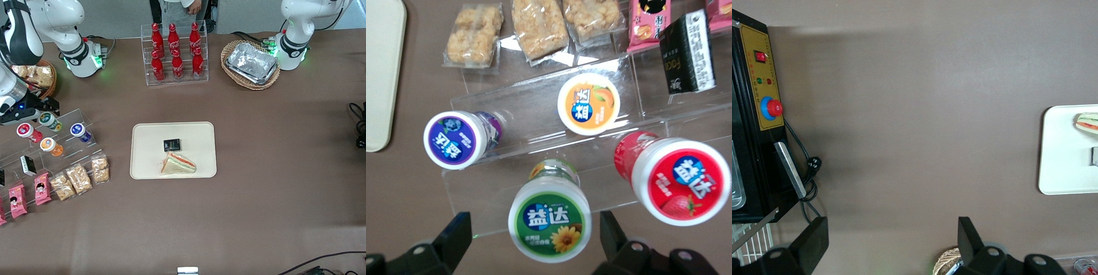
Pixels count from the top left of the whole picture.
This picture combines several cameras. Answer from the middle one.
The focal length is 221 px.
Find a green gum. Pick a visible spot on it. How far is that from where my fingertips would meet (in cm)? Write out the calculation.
Where the fingertips would meet: at (537, 213), depth ≈ 15.5 cm
Green gum: at (549, 219), depth ≈ 14.0 cm
Ahead = object depth - fingertip depth = 14.0 - 15.5 = -1.5 cm
Right of the fingertips ≈ 0.9 cm
Down from the fingertips ≈ -0.2 cm
Straight-line distance = sqrt(ahead^2 + right^2 + down^2) = sqrt((-1.5)^2 + 0.9^2 + (-0.2)^2) = 1.8 cm
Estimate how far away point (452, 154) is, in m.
0.202
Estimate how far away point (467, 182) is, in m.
0.383
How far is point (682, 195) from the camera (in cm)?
13.4
